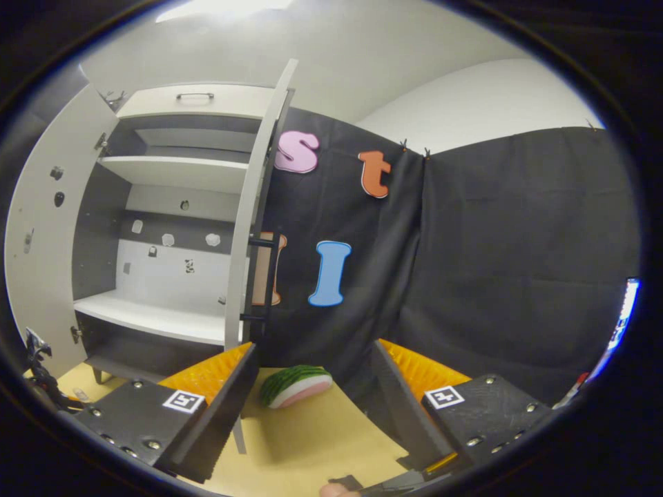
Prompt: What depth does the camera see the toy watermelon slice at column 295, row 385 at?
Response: Maybe 627 millimeters.

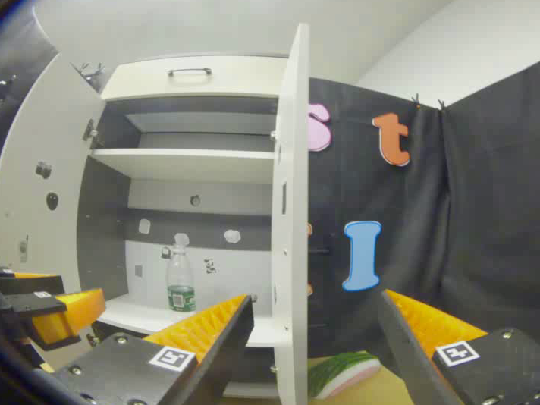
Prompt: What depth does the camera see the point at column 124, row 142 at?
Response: Maybe 617 millimeters.

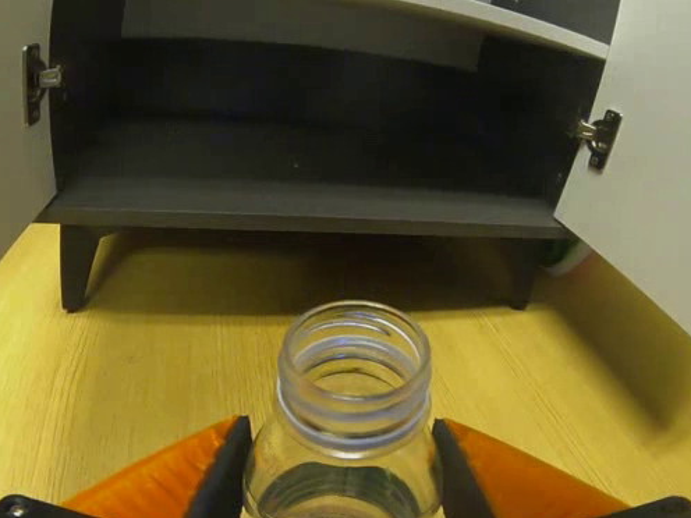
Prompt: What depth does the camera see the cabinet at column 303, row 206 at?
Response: Maybe 316 millimeters.

